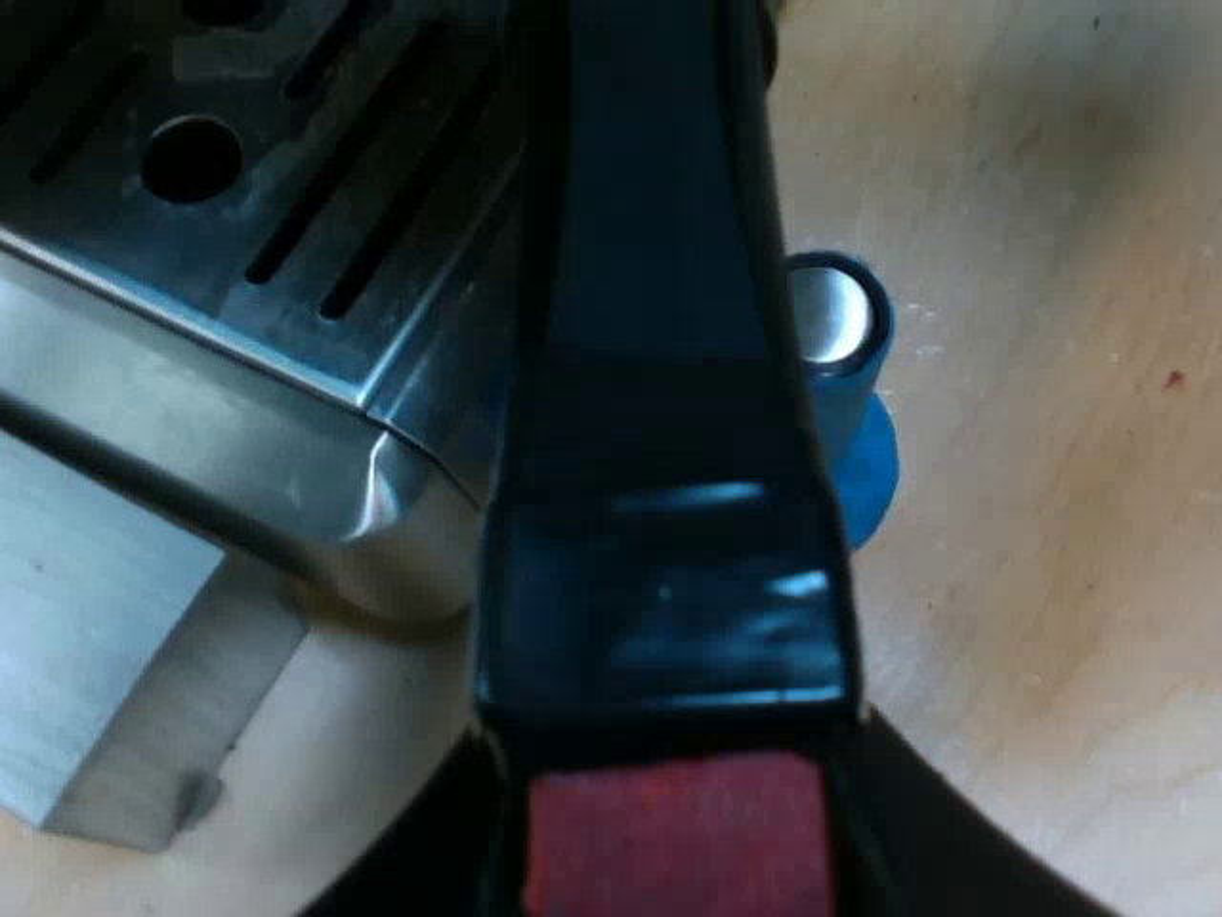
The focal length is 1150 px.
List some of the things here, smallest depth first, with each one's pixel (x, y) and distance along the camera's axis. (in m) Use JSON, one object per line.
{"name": "dark blue cylinder", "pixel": [841, 384], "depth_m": 0.189}
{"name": "metal block", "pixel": [134, 654], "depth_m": 0.189}
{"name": "blue plastic disc", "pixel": [865, 480], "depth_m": 0.238}

